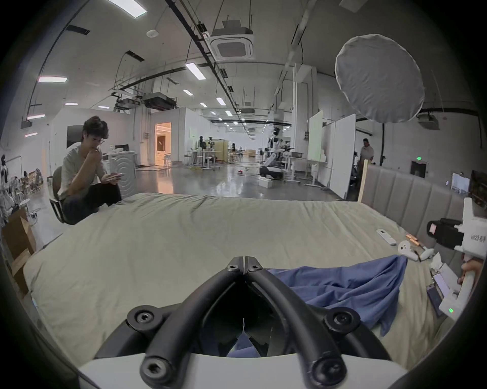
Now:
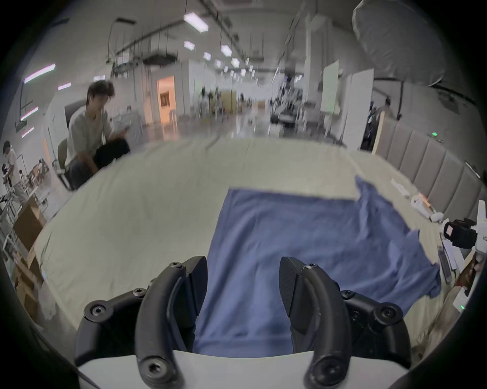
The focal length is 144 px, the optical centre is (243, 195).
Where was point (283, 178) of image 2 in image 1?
[266, 248]
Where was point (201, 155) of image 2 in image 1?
[187, 218]
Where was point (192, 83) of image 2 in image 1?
[187, 131]
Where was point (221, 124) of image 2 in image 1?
[213, 173]
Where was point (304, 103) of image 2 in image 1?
[291, 153]
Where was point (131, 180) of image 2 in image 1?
[118, 236]
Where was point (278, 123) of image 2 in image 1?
[267, 175]
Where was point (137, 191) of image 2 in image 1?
[123, 250]
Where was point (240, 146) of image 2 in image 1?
[227, 209]
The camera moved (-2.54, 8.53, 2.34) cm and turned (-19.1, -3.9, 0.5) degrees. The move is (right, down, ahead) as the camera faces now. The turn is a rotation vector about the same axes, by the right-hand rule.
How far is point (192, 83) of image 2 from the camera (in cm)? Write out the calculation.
Same point in image 1: (187, 131)
Lens distortion: too large to triangulate
Estimated depth ≈ 508.3 cm
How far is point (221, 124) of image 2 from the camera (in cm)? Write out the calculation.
Same point in image 1: (213, 173)
Lens distortion: too large to triangulate
Estimated depth ≈ 423.9 cm
